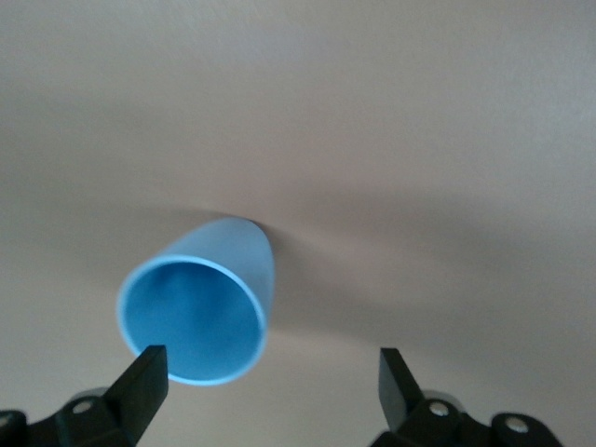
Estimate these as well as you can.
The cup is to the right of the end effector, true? No
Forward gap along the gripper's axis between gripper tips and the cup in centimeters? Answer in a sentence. The forward offset of the cup from the gripper's fingertips along the gripper's pointing direction is 8.7 centimeters.
